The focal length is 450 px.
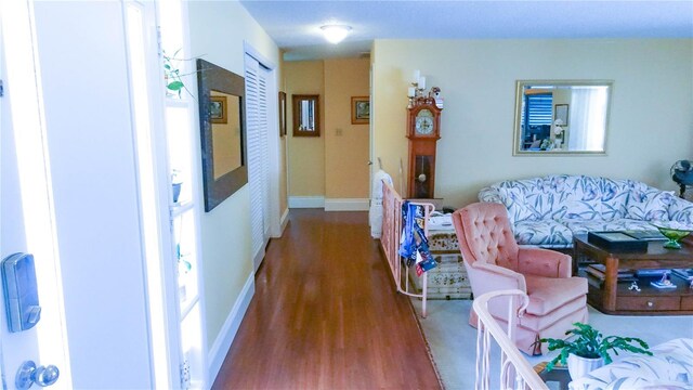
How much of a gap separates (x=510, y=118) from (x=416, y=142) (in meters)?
1.19

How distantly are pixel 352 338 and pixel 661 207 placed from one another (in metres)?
3.60

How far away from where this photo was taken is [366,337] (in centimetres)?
302

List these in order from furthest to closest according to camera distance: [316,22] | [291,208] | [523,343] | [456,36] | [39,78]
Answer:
[291,208]
[456,36]
[316,22]
[523,343]
[39,78]

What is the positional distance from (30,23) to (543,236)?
164 inches

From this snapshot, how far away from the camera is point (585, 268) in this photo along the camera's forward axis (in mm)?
3885

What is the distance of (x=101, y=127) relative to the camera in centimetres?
140

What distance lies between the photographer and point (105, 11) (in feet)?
4.71

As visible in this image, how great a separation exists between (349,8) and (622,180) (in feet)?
12.2

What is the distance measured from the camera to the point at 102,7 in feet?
4.64

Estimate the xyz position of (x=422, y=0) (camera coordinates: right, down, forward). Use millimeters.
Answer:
(546, -1391, 3203)

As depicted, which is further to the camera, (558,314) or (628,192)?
(628,192)

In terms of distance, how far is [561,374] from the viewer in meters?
1.94

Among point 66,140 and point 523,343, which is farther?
point 523,343

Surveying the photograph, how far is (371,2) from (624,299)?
9.49 ft

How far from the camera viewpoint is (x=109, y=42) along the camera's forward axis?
1.46 meters

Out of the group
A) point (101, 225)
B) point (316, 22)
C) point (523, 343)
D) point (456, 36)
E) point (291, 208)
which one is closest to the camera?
point (101, 225)

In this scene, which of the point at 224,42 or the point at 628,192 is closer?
the point at 224,42

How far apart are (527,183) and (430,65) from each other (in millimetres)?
1701

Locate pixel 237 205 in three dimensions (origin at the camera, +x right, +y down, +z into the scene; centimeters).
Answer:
(-78, 7, 321)

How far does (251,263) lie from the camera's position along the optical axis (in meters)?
3.78

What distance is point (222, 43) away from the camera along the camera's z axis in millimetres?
2766

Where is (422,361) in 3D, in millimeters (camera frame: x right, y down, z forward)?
(463, 1008, 2713)
